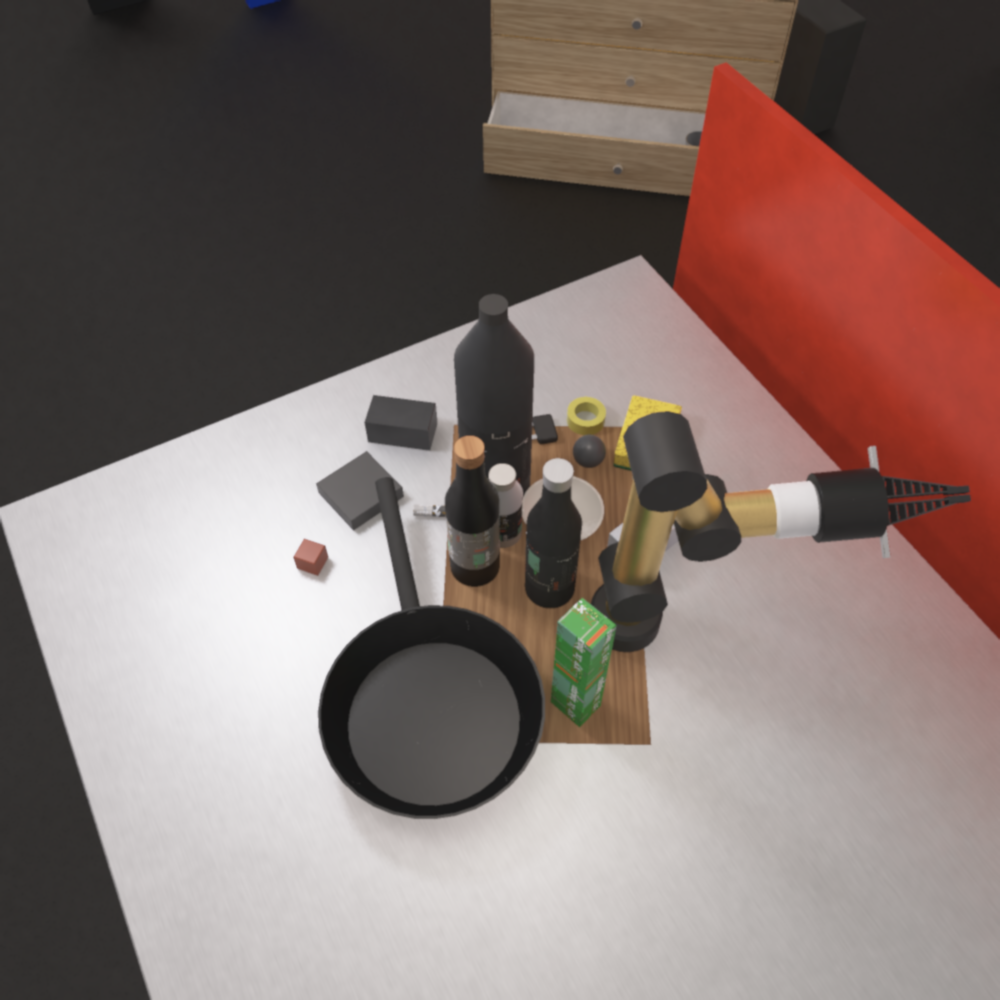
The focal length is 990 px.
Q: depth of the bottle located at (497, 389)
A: 1.05 metres
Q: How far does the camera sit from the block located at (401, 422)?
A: 1.27 metres
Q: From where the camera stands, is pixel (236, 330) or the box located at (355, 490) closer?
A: the box located at (355, 490)
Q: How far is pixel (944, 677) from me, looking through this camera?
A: 1.11 metres
